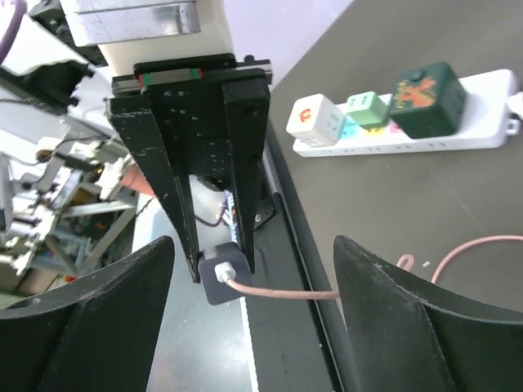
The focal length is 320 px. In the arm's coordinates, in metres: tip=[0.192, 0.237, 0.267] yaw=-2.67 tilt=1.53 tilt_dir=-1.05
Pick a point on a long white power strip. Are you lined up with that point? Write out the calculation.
Long white power strip: at (487, 124)
Where the gripper would land if it went straight down: (450, 335)
Offset right in the image ≈ 0.106 m
Offset up in the image ≈ 0.176 m
Image right, in the arm's axes = (cos(yaw), sin(yaw)) = (cos(-2.67), sin(-2.67)) = (-0.891, -0.454)
Image up, in the arm's axes = (-sin(yaw), cos(yaw)) = (0.454, -0.891)
Move = offset right × image right + offset up × image up = 0.106 × (-0.891, -0.454) + 0.176 × (0.454, -0.891) = (-0.015, -0.205) m
Target = tip + move = (0.192, 0.237) + (-0.015, -0.205) = (0.177, 0.032) m
Distance to move = √((-0.015)² + (-0.205)²) = 0.206 m
Lined up (within 0.02 m)? 0.206 ≥ 0.02, so no
